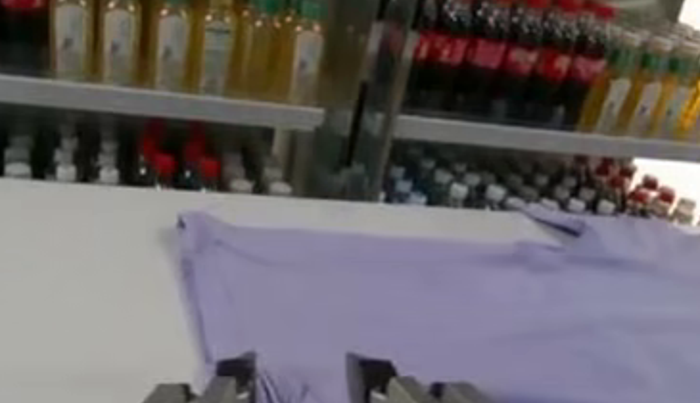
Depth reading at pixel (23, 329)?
29.2 cm
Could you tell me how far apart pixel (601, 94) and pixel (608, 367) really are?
97.6 cm
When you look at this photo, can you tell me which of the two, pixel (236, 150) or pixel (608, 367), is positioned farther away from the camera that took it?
Pixel (236, 150)
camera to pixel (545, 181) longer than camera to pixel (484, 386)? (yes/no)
Yes
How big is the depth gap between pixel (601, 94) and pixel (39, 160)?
22.9 cm
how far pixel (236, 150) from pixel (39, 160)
36.6 cm
